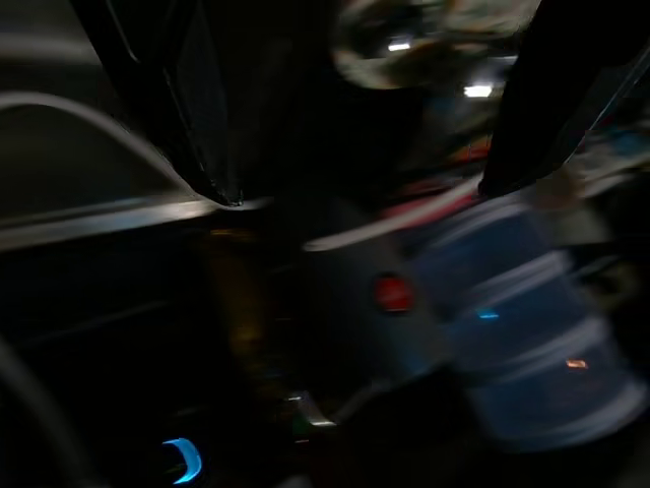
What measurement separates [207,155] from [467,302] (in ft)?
1.81

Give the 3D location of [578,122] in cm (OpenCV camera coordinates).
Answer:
(4.7, -2.4, 7.3)

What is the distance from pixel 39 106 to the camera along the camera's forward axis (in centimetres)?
39.5

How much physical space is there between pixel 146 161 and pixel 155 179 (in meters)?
0.02

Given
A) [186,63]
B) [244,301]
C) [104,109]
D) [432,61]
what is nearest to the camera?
[186,63]

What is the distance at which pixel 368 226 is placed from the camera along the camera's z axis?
42.0 cm

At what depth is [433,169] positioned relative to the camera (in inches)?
13.71

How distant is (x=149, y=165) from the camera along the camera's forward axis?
0.43 meters

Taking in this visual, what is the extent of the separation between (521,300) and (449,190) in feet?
0.83

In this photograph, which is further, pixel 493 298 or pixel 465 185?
pixel 493 298

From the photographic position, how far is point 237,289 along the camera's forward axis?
0.50 m

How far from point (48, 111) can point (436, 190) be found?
1.312 feet

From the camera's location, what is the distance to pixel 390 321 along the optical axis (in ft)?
1.34

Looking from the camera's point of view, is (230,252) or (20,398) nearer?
(20,398)

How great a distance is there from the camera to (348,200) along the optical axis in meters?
0.43

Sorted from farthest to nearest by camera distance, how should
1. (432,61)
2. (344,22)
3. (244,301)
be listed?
(244,301) → (432,61) → (344,22)

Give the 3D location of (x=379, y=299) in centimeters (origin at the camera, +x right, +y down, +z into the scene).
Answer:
(5.7, 4.6, 41.4)

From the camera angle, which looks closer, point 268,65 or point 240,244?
point 268,65

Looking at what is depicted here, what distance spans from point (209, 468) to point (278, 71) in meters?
0.42

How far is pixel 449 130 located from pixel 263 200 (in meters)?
0.22

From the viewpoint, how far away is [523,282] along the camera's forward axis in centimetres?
57.4

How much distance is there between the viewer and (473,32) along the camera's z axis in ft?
0.98

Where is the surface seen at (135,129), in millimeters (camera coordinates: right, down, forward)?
(-199, -132, 419)
